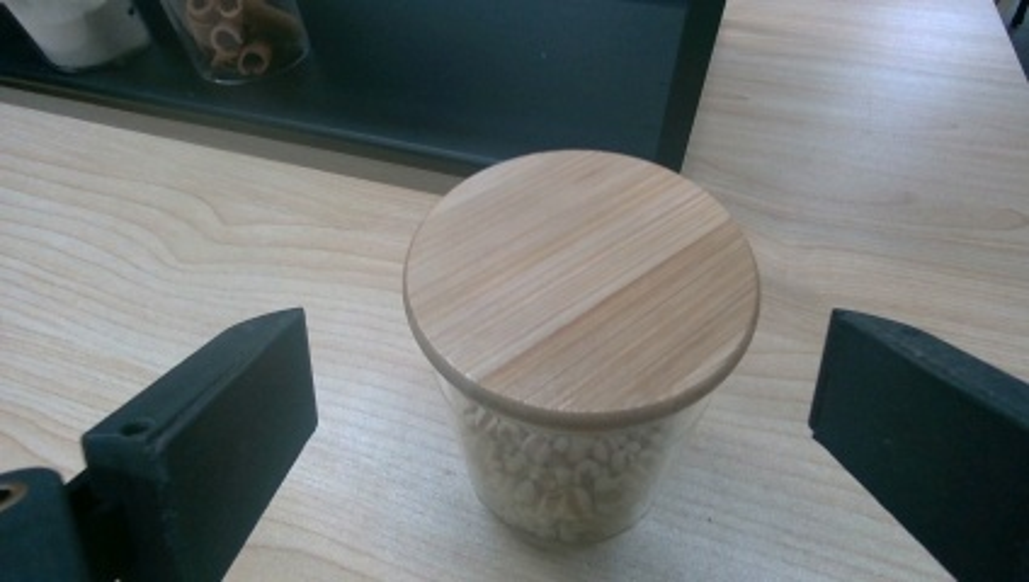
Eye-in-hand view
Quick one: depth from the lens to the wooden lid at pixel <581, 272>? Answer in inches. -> 3.7 inches
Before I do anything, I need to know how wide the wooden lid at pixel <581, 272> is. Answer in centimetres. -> 6.2 centimetres
